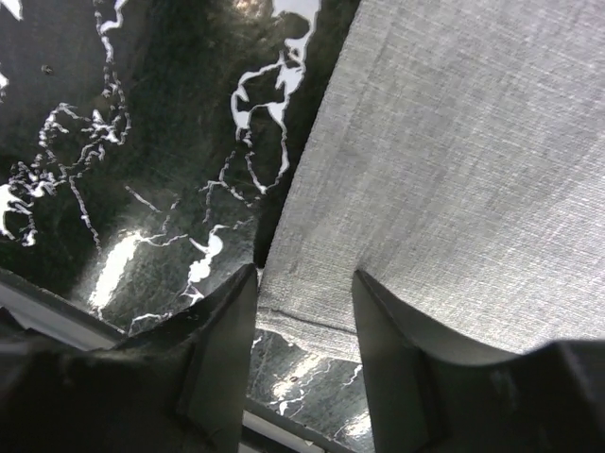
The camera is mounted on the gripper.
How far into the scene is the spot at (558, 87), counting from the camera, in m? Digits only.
0.105
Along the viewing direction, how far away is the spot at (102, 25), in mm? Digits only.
113
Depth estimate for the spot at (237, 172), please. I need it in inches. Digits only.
5.3
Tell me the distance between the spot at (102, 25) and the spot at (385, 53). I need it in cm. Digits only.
8.7
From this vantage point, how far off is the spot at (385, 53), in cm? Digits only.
10.7
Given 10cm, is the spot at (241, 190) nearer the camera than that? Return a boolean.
False
